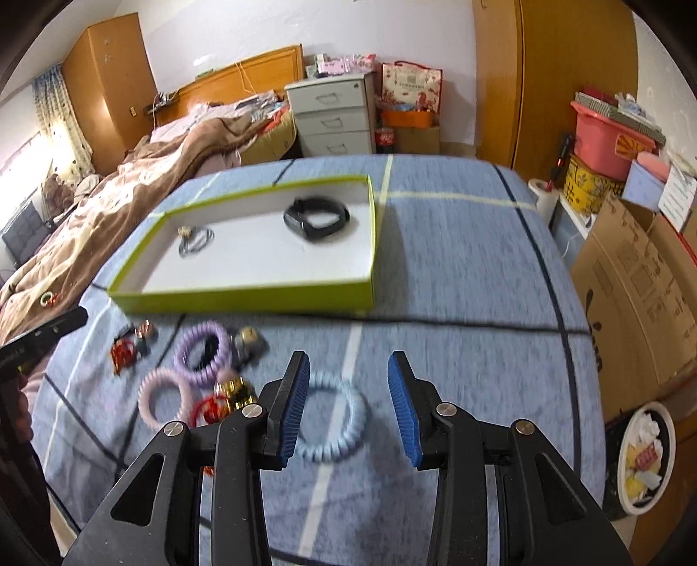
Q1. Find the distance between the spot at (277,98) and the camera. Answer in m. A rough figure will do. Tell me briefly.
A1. From the lens, the spot at (277,98) is about 1.30 metres away.

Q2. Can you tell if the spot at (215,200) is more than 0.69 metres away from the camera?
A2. No

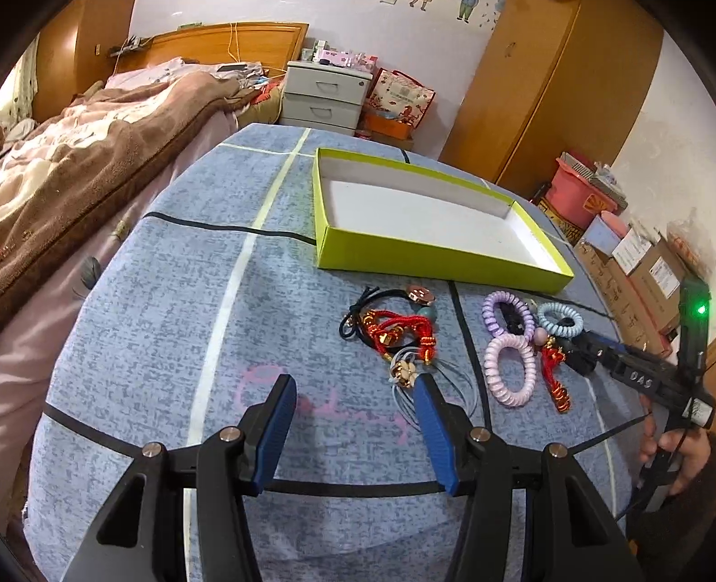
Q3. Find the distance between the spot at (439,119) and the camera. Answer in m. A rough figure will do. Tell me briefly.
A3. From the lens, the spot at (439,119) is about 1.53 metres away.

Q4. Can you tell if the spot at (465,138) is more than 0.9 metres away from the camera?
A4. Yes

